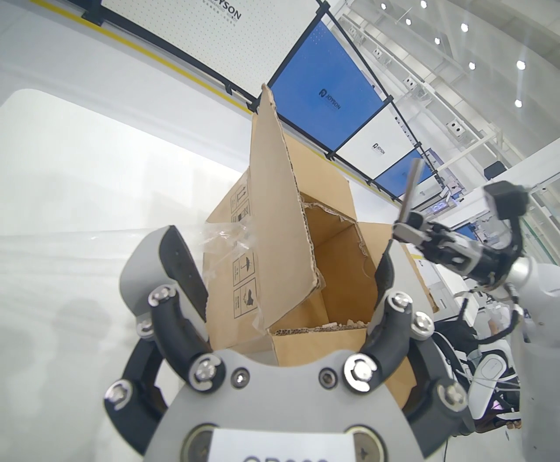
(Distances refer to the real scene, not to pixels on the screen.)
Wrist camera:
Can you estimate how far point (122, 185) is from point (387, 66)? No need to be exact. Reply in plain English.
The distance separating point (387, 66) and point (122, 185) is roughly 7.1 meters.

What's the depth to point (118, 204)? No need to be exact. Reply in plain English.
The distance from the camera to point (118, 204) is 0.3 meters.

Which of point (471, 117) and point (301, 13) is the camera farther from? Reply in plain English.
Ranking point (471, 117) and point (301, 13) by depth, the farther comes out as point (471, 117).

